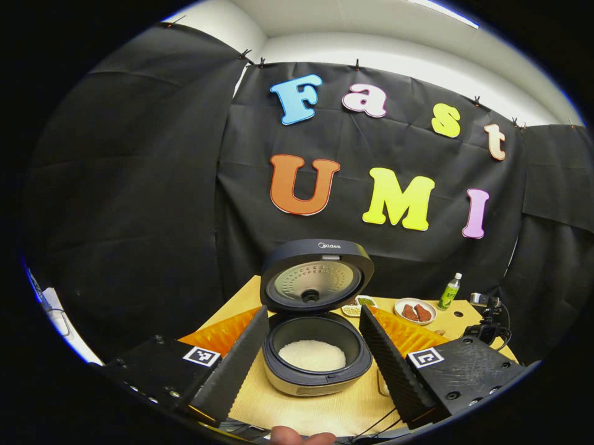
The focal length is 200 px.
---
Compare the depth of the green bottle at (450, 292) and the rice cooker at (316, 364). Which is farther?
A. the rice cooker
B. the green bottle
B
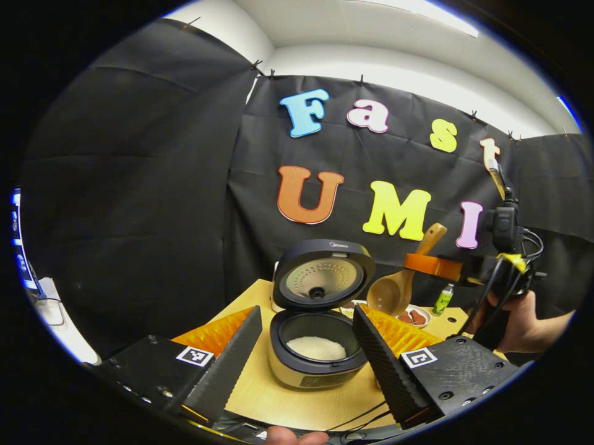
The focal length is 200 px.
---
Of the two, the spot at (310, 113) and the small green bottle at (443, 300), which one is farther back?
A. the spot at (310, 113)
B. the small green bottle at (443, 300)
A
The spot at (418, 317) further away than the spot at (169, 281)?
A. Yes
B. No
B
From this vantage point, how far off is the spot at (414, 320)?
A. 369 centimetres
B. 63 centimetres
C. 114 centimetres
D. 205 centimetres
B
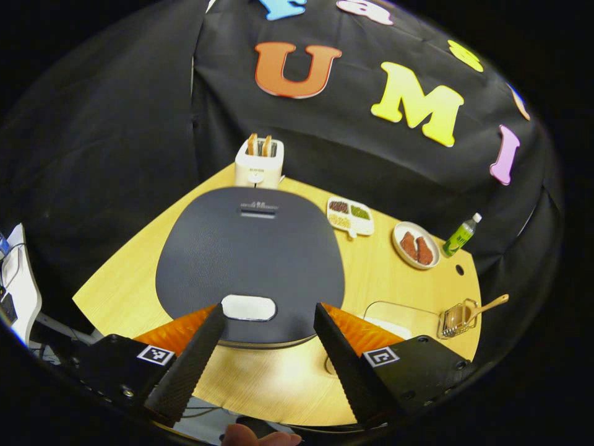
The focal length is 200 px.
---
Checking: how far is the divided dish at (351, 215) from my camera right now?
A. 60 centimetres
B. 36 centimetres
A
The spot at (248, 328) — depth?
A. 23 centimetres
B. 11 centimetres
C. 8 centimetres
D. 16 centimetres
D
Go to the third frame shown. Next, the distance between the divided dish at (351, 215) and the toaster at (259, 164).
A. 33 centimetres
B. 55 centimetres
A
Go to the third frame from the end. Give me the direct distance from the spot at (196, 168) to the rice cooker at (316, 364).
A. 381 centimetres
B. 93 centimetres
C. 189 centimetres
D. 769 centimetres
B
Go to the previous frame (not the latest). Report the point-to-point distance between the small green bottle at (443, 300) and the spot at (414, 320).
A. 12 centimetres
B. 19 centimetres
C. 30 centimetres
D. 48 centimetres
B
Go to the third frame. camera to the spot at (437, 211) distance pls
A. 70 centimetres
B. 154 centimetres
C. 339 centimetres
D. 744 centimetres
A
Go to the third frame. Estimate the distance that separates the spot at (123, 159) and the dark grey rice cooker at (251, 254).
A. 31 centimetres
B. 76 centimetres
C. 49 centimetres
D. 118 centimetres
B
